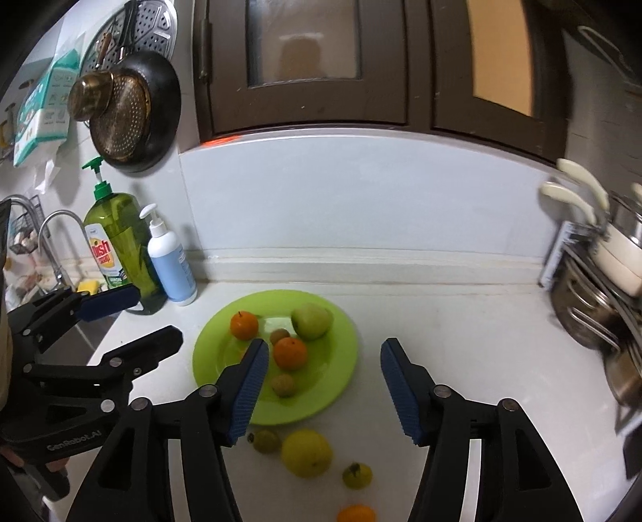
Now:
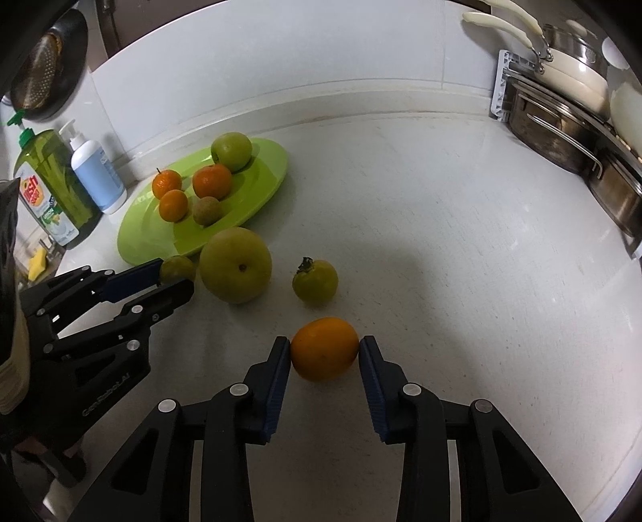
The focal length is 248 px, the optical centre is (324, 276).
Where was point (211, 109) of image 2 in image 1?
[294, 246]
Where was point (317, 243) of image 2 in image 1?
[364, 439]
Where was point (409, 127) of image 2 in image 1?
[464, 312]
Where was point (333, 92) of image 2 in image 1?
[408, 260]
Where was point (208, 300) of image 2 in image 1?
[276, 459]
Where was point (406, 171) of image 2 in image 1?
[447, 377]
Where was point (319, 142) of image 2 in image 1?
[385, 321]
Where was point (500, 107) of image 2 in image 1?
[549, 278]
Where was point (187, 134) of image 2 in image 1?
[267, 262]
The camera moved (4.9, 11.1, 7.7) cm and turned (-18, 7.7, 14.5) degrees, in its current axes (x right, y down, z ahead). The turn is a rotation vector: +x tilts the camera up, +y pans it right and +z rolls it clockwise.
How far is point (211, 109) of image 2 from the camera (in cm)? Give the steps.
Match in image 1: (294, 246)
Lens distortion: too large to triangulate
Depth by eye ≈ 29.8 cm
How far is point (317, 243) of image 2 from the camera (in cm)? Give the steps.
Match in image 1: (364, 439)
Lens distortion: too large to triangulate
Depth by eye ≈ 19.3 cm
